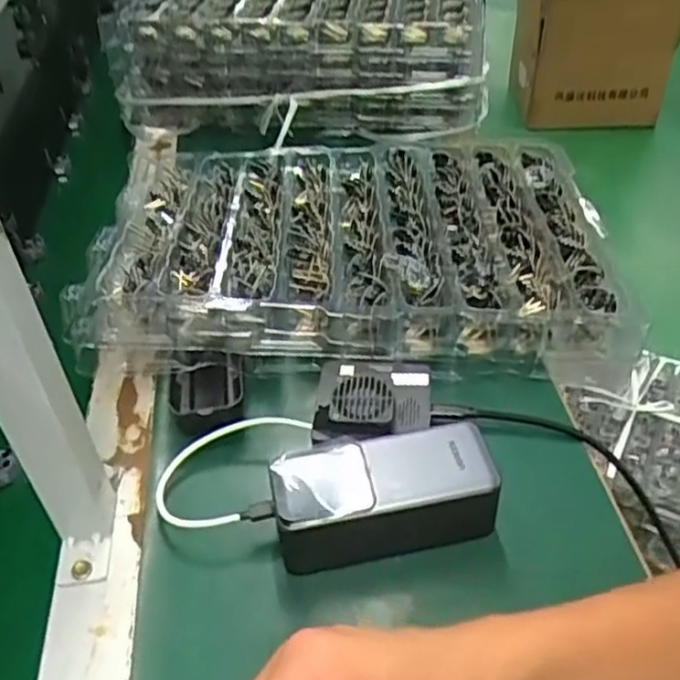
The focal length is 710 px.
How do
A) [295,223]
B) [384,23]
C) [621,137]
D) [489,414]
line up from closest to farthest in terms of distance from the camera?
1. [489,414]
2. [295,223]
3. [384,23]
4. [621,137]

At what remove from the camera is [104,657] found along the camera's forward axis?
39.2 centimetres

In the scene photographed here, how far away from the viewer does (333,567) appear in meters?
0.419

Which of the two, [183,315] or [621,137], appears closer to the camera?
[183,315]

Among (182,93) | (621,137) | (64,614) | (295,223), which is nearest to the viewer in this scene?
(64,614)

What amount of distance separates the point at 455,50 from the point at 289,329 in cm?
35.7

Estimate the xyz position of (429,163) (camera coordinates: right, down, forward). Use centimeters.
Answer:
(8.3, -16.4, 66.3)

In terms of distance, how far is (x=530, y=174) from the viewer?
0.642 metres

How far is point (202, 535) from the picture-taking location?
0.432 m

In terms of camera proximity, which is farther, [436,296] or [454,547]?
[436,296]

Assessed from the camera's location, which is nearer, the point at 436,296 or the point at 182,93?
the point at 436,296

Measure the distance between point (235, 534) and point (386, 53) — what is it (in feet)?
1.682

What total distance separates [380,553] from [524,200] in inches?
13.59

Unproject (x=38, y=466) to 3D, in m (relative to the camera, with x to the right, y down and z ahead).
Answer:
(-0.164, 0.069, 0.388)

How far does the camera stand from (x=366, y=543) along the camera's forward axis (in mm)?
414

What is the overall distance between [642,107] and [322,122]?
1670 mm

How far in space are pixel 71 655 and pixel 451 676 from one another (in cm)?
22.6

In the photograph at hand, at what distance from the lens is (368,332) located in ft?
1.693

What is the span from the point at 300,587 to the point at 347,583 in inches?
1.12

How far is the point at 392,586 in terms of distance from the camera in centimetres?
43.2

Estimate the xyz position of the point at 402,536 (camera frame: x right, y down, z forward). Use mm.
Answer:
(36, 114, 416)

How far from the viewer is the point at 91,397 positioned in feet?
1.725

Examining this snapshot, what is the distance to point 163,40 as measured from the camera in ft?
2.479
